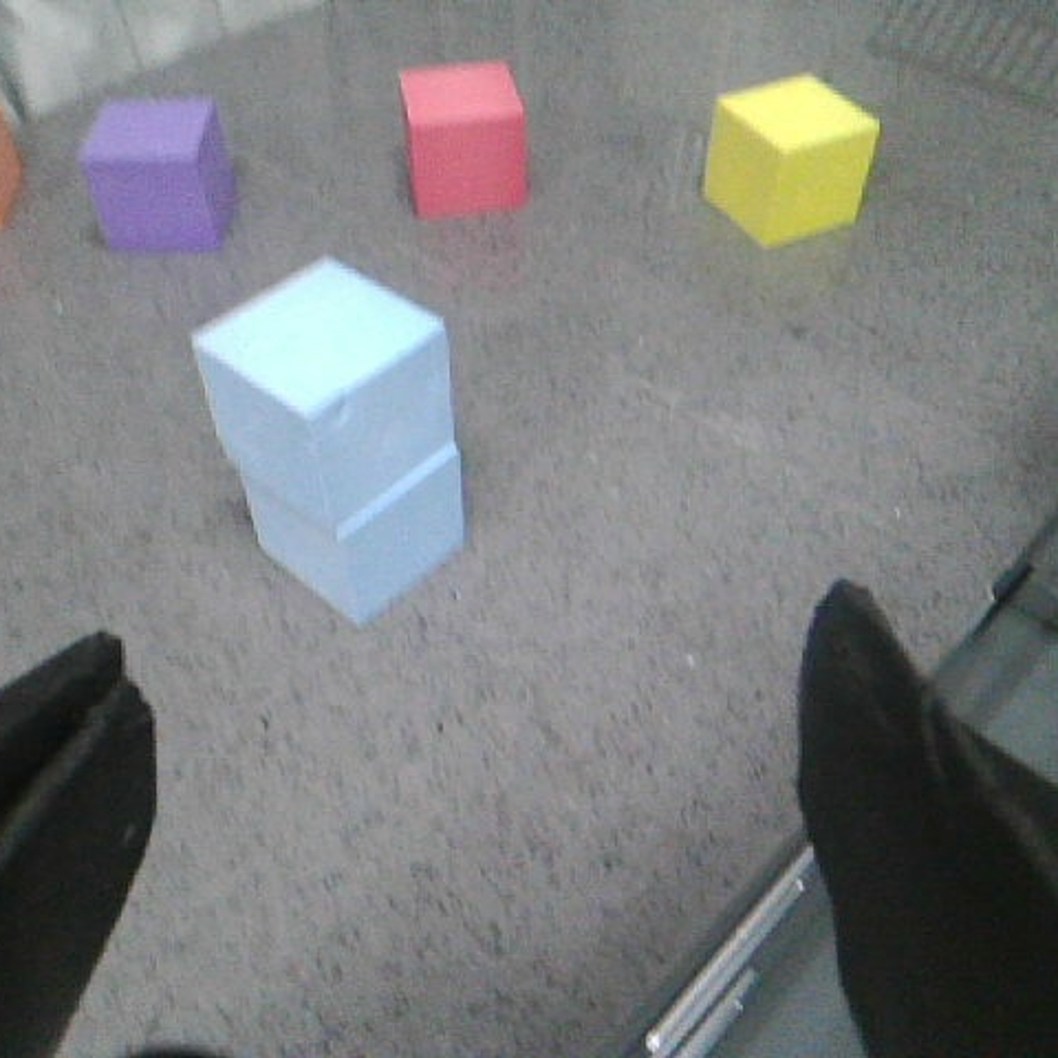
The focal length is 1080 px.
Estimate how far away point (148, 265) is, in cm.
58.0
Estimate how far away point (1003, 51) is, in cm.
72.8
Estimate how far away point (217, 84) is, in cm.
72.2
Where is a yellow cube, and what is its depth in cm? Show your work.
Location: (790, 142)
Edges: (777, 243), (803, 75)
Size in the image = sqrt((803 - 777)^2 + (243 - 75)^2) = 170 px
True size: about 9.2 cm
Depth = focal length * true size / size in the image = 1080 * 9.2 / 170 = 58.4 cm
